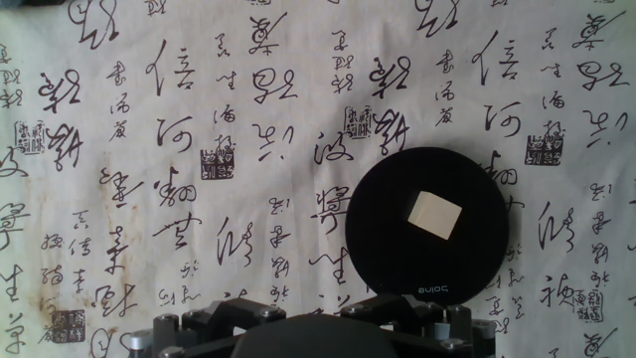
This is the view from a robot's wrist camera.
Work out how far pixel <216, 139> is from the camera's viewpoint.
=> 416 mm, roughly.
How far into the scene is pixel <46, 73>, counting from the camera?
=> 412 mm.
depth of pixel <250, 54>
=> Pixel <250, 54> sits about 413 mm away.
